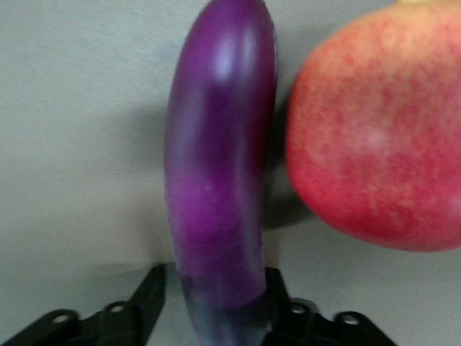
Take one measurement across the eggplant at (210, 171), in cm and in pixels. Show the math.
True size ≈ 3.5 cm
Opposite edges: (164, 170), (263, 174)
Size in the image = √((263 − 164)² + (174 − 170)²) = 99 px
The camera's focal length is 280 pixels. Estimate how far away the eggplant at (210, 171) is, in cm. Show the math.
Depth = focal length × true size / size in the image = 280 × 3.5 / 99 = 9.9 cm
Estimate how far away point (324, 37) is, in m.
0.12
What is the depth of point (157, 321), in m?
0.16
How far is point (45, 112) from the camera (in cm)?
12.4
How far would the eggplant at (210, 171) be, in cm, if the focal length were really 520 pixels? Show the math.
Depth = focal length × true size / size in the image = 520 × 3.5 / 99 = 18.4 cm
